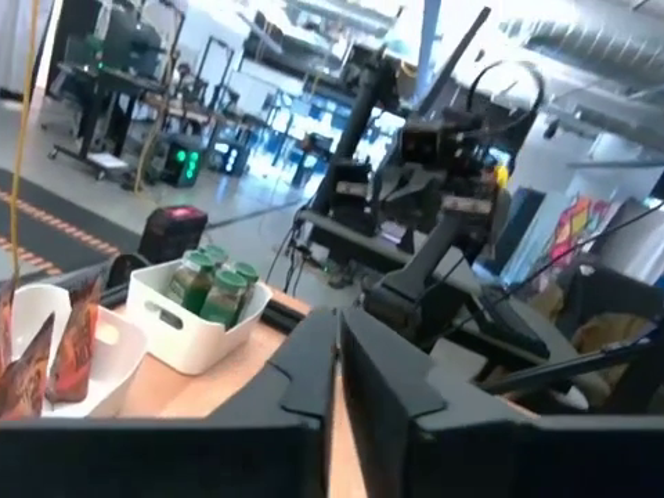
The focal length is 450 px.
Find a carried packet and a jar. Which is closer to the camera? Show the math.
Carried packet: pixel (72, 360), depth ≈ 40.9 cm
Jar: pixel (190, 288), depth ≈ 60.1 cm
Comparison: 40.9 < 60.1
Answer: carried packet
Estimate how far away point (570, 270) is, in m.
1.553
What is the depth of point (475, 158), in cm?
49.9
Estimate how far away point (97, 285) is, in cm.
43.0
